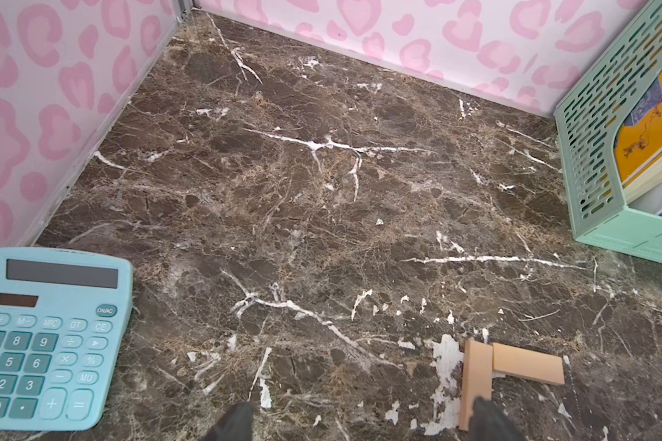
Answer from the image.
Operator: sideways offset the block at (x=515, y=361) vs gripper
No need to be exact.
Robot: 18 cm to the right.
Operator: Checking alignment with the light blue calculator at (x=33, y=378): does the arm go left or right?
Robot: Left.
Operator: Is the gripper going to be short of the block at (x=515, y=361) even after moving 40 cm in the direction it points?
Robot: No.
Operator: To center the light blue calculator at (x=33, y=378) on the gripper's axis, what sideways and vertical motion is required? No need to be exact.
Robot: 28 cm to the left / 15 cm down.
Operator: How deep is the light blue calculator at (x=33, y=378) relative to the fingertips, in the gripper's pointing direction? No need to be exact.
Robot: Roughly 14 cm.
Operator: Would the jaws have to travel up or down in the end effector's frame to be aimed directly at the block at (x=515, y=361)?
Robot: Down.
